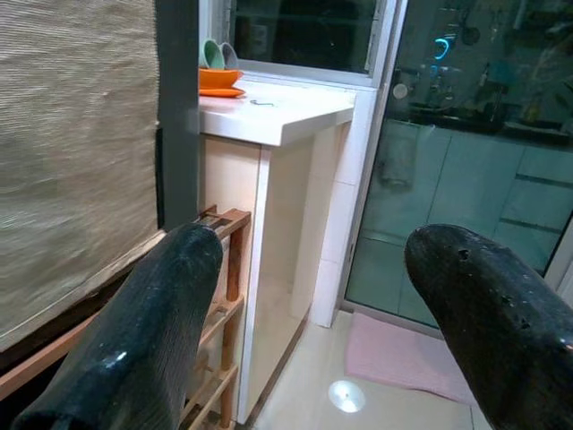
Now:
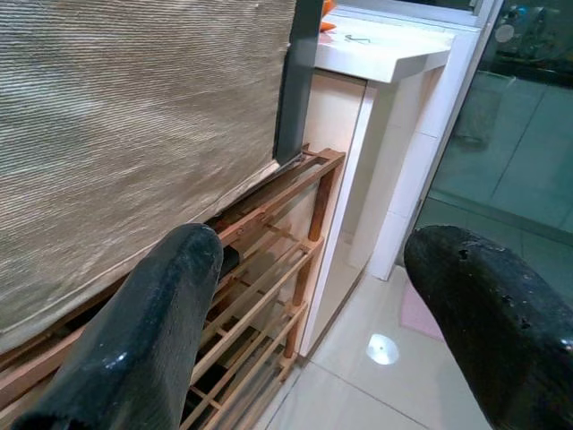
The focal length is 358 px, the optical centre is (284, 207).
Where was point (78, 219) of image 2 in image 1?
out of view
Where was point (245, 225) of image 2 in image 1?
hidden
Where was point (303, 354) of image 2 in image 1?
[242, 421]
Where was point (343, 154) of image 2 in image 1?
[248, 213]
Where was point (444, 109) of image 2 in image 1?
[359, 158]
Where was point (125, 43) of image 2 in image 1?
out of view
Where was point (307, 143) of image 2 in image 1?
[214, 205]
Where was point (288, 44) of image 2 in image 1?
[157, 122]
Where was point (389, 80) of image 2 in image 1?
[278, 143]
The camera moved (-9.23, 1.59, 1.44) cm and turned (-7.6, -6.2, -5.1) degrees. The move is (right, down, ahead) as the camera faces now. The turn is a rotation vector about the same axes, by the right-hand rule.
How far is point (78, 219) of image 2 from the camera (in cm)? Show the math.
Match in image 1: out of view, so can't triangulate
Depth: about 22.3 cm
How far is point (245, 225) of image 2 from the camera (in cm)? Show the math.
Match in image 1: hidden, so can't triangulate
Depth: about 40.9 cm
